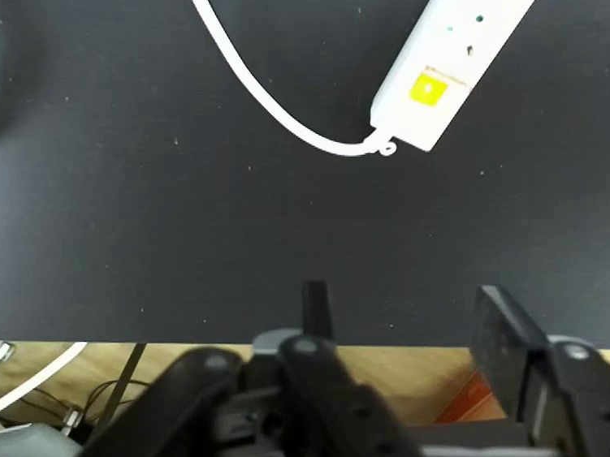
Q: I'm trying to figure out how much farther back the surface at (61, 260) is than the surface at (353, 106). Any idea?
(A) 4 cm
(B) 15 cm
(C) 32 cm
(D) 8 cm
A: (B) 15 cm
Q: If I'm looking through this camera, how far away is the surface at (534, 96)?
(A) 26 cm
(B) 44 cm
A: (B) 44 cm
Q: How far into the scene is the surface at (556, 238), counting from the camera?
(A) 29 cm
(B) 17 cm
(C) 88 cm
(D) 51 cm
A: (D) 51 cm
